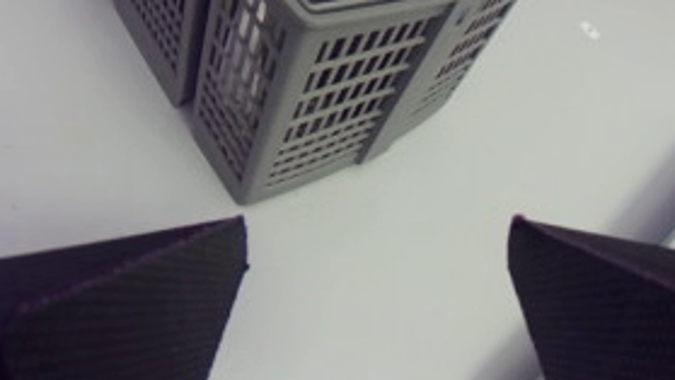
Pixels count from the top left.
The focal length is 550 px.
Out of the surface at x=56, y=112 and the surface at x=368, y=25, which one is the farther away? surface at x=56, y=112
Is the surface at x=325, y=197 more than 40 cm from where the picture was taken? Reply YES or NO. NO.
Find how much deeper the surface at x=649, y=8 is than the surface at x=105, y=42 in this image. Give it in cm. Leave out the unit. 23.3
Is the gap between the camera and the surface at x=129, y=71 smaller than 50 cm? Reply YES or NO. YES.
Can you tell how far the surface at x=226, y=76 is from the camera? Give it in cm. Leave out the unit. 20.4
